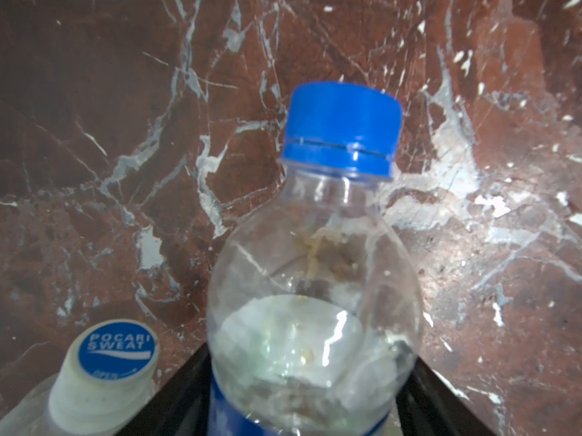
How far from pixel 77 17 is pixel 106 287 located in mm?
117

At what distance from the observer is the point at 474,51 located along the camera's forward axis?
82mm

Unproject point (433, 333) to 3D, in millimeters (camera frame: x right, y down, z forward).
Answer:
(62, 47, 103)

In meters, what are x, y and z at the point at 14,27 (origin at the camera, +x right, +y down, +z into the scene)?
(-0.123, -0.080, 0.117)

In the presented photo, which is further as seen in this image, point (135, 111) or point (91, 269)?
point (91, 269)

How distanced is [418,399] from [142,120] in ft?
0.473

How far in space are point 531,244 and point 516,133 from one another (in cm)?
4.0

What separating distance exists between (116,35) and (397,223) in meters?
0.139

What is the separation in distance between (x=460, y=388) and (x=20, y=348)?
0.243 m

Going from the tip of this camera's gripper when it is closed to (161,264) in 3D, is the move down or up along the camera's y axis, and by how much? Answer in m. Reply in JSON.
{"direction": "up", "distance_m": 0.029}

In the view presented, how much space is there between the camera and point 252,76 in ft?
0.325

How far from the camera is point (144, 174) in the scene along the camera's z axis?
0.117 meters

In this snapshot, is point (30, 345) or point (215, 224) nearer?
point (215, 224)

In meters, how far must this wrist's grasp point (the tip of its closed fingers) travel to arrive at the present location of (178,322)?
0.071

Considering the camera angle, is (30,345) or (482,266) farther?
(30,345)

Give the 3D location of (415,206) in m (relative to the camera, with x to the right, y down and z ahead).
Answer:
(0.050, -0.004, 0.095)

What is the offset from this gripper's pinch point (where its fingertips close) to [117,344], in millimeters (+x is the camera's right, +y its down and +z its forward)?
(-73, -4, 6)

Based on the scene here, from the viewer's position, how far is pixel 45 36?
0.376ft

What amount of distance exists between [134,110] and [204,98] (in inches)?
1.34

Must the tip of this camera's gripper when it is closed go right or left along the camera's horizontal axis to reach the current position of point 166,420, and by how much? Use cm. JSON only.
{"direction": "left", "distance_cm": 3.5}

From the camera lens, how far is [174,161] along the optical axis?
0.113 meters

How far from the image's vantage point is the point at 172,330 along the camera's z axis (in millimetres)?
131

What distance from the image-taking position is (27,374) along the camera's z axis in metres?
0.160

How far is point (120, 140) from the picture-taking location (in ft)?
0.383

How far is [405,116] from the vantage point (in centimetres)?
9.0

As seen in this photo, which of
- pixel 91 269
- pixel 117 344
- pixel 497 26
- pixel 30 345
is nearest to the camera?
pixel 497 26

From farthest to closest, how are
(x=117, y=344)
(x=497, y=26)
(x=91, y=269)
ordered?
(x=91, y=269) > (x=117, y=344) > (x=497, y=26)
